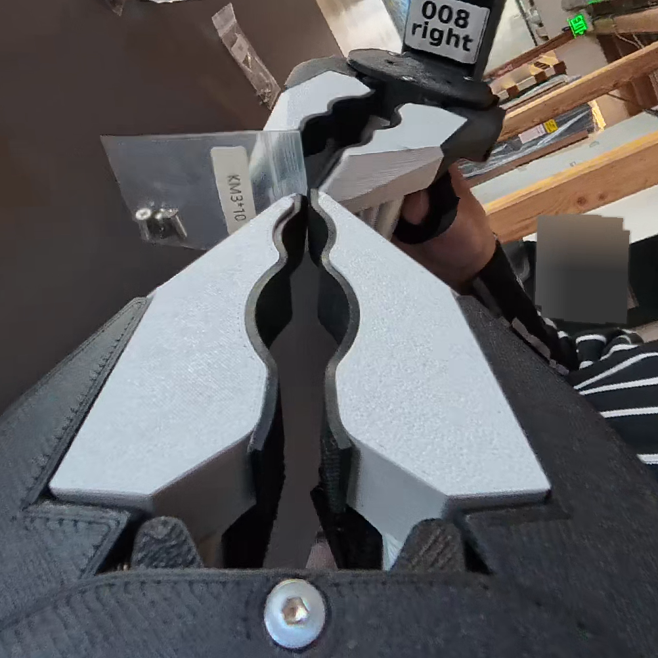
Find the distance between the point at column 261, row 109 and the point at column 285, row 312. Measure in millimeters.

241 millimeters.

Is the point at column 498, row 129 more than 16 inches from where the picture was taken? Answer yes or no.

No.

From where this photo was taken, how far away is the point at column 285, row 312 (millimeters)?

110 millimeters.

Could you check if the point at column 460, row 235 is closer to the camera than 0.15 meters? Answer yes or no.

No.

